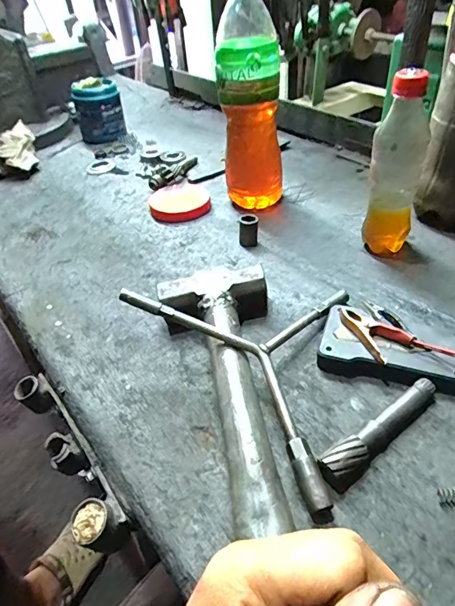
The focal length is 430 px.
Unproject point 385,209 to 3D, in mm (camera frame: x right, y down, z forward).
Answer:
(175, -104, 472)

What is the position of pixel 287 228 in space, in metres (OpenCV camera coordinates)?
(0.081, -0.101, 0.575)

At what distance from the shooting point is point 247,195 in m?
0.61

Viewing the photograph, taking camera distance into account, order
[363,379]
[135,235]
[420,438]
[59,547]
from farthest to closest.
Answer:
[59,547] → [135,235] → [363,379] → [420,438]

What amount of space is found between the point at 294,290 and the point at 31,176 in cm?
57.6

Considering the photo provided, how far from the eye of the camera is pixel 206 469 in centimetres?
32.6

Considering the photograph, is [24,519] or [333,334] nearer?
[333,334]

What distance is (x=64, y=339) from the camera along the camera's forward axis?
0.45 meters

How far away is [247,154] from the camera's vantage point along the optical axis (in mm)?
558

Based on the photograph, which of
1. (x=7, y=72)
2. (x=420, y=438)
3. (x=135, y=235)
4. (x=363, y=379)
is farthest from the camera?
(x=7, y=72)

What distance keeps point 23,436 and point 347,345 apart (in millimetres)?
1310

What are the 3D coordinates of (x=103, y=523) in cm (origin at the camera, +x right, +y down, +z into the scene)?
(-8.8, 15.6, 30.1)

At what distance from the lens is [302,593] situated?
0.504 feet

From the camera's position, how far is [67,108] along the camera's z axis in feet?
2.95

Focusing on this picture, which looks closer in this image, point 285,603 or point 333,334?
point 285,603

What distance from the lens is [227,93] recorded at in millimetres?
520

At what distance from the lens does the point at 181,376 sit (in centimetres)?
40.1

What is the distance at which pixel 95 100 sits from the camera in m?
0.84

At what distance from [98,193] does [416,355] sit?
0.56 meters

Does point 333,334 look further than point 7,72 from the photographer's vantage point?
No

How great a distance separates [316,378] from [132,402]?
16.6 cm

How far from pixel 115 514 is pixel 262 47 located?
494mm

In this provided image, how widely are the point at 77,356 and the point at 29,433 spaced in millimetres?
1124
